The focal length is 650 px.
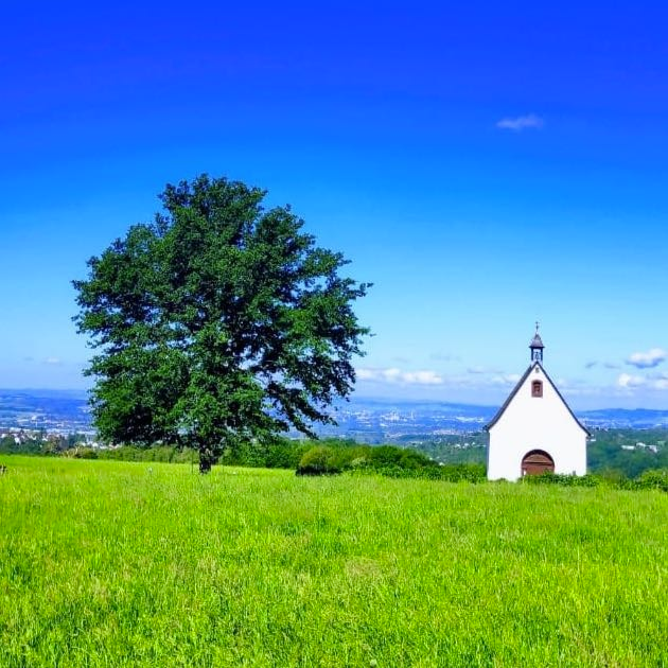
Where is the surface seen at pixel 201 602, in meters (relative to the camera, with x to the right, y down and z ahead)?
(-1.16, 2.36, 5.70)

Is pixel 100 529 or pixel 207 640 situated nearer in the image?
pixel 207 640

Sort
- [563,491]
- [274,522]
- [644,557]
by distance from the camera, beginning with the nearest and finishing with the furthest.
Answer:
[644,557] → [274,522] → [563,491]

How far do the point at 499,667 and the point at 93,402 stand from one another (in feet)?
88.3

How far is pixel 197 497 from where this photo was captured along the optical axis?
37.0 feet

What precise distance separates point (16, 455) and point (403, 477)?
162ft

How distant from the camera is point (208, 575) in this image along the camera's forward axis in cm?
656

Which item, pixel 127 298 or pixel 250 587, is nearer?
pixel 250 587

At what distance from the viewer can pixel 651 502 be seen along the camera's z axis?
13406mm

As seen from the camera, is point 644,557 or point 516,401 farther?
point 516,401

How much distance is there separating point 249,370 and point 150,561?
21585 mm

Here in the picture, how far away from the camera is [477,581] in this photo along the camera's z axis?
6.45m

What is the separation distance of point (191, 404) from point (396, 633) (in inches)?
864

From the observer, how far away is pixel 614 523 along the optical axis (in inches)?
399

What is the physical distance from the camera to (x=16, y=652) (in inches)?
183

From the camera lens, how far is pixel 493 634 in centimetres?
508

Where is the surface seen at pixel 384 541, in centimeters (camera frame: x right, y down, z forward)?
(65, 266, 832)

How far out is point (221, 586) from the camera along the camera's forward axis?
6.16 metres

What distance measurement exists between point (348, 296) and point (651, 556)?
72.2 feet

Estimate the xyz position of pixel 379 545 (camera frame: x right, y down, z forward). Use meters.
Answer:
(0.56, 2.65, 8.12)

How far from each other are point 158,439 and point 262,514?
21.2 meters

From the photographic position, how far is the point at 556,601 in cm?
584

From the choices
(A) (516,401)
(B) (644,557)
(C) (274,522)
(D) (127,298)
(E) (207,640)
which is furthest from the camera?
(A) (516,401)
